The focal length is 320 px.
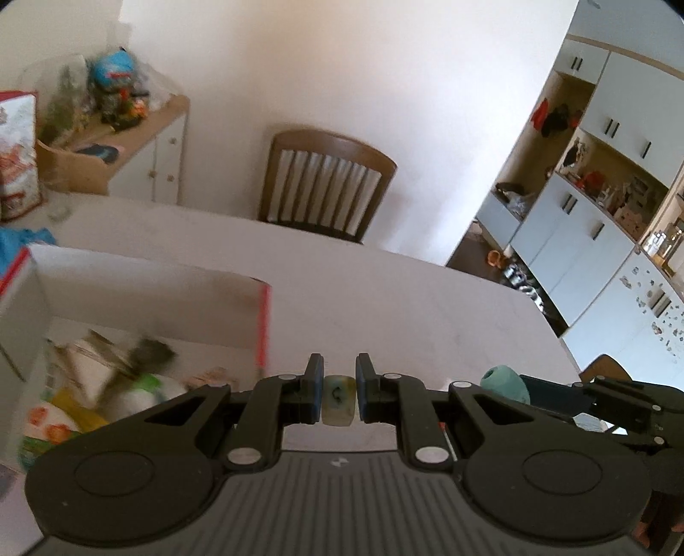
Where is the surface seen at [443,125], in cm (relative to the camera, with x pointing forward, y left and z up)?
(105.0, -39.1, 60.1)

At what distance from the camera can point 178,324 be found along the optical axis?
30.5 cm

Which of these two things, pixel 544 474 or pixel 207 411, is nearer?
pixel 544 474

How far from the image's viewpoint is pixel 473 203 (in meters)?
1.315

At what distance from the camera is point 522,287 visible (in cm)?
223.6

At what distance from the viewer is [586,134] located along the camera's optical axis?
1749 millimetres

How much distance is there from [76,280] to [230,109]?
0.898 meters

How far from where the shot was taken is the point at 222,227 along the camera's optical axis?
0.494m

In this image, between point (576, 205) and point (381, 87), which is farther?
point (576, 205)

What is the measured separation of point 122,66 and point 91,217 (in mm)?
641

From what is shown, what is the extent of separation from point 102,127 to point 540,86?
60.27 inches

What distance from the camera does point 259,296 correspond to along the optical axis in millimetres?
291

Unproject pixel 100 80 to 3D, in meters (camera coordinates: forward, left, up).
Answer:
(0.598, 0.710, 0.610)

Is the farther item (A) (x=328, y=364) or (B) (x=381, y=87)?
(B) (x=381, y=87)

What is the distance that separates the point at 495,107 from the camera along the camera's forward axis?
100.1cm

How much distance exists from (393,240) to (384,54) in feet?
2.605

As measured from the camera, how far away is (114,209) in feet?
1.436
